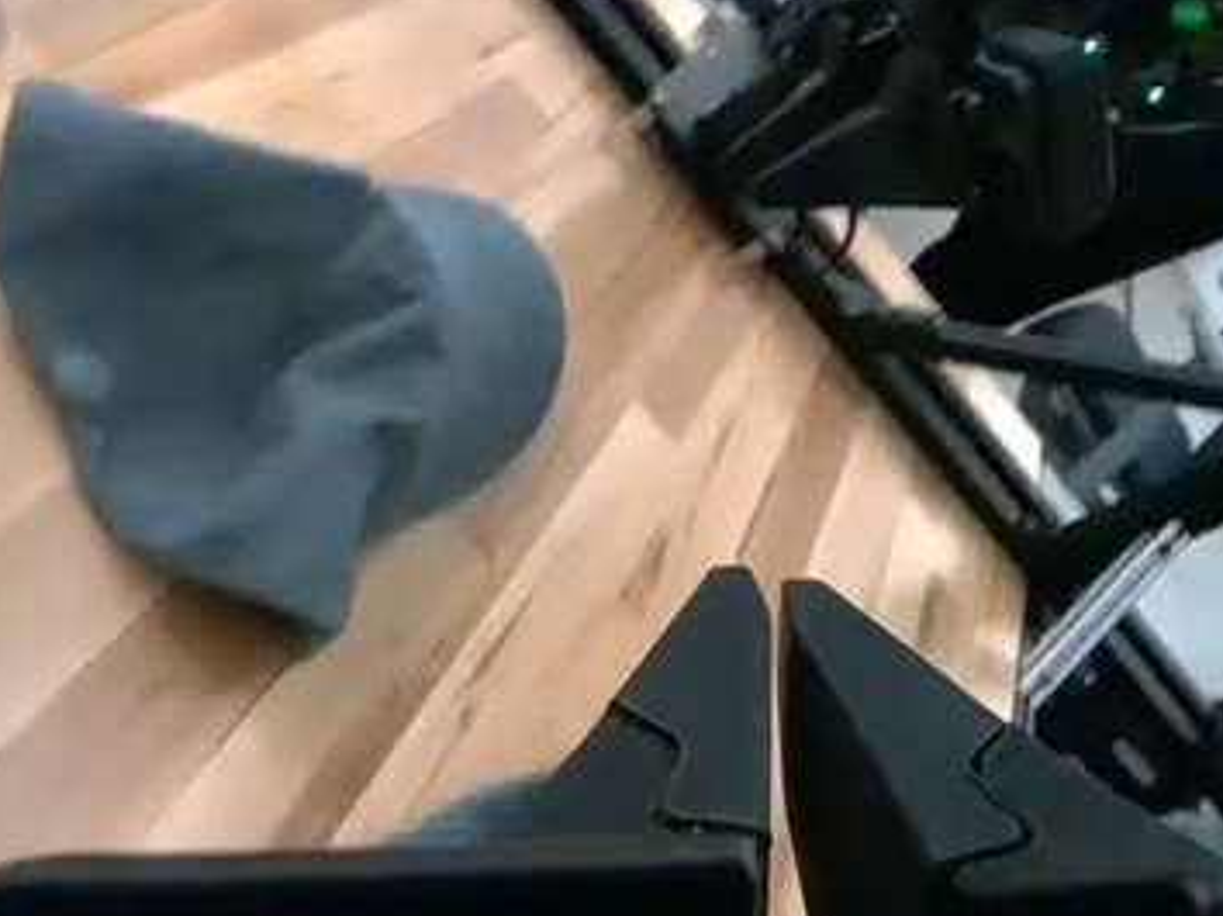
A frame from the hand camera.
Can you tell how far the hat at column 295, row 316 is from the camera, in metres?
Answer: Close to 0.390 metres.
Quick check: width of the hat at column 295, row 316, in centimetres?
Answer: That'd be about 17.8 centimetres.
